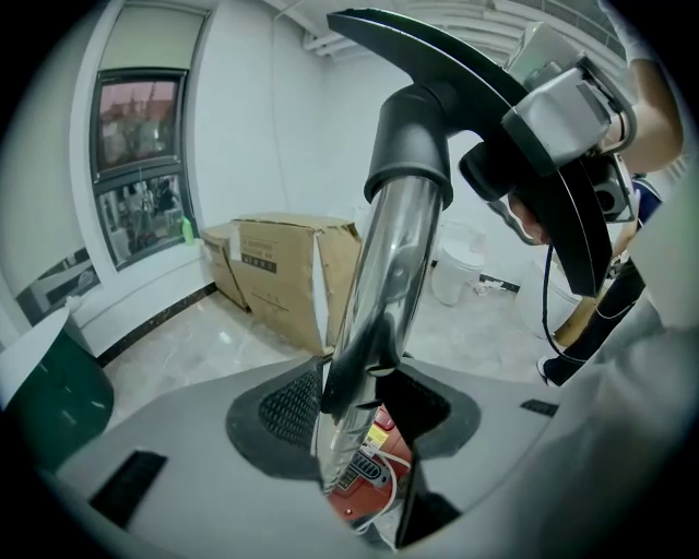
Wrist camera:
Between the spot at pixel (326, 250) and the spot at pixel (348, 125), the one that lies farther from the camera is the spot at pixel (348, 125).
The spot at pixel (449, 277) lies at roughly 1184 millimetres from the camera.
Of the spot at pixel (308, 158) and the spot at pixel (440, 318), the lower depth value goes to the spot at pixel (440, 318).
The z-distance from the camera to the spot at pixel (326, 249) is 571 millimetres.
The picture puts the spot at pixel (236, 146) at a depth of 927 millimetres.
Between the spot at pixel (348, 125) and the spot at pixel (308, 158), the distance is 624 millimetres.
